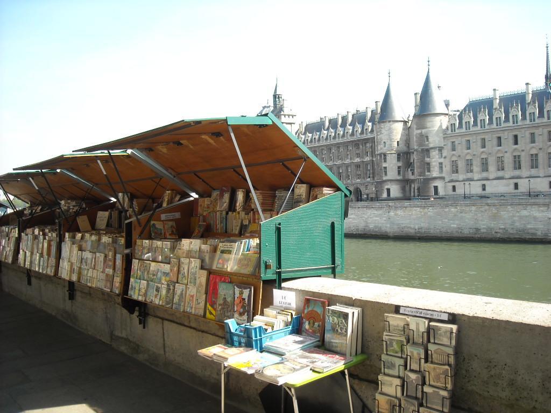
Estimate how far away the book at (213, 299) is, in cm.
412.9
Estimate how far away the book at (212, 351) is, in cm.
327.5
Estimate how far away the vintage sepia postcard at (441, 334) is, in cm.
272.9
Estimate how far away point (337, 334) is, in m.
3.170
